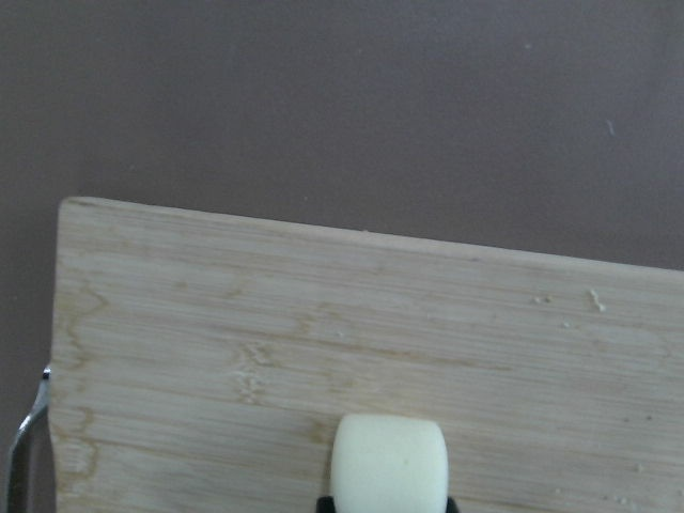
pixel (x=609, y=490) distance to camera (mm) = 172
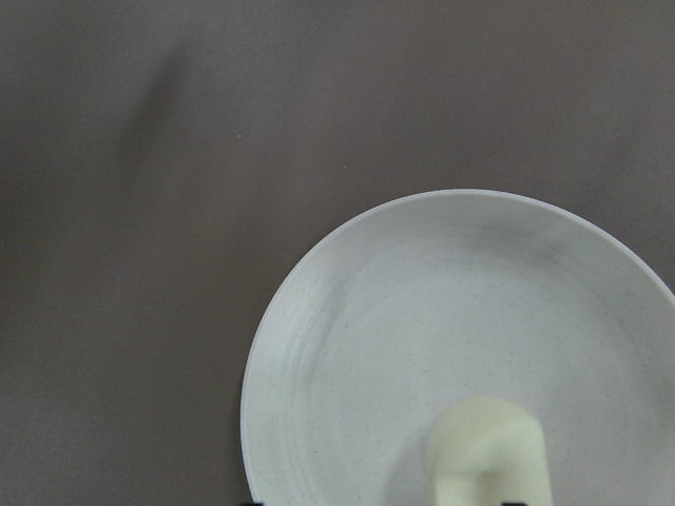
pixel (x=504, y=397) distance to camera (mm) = 226
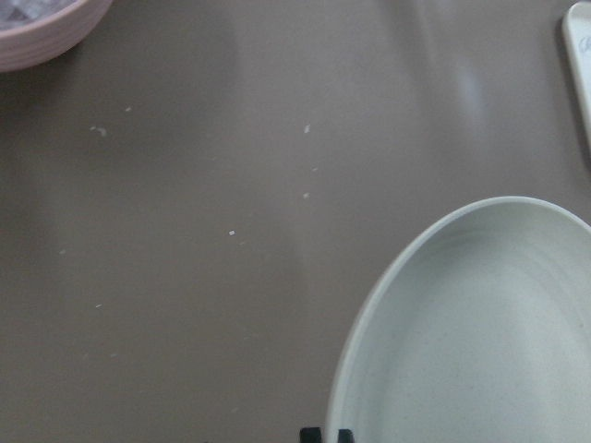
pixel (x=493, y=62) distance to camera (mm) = 448
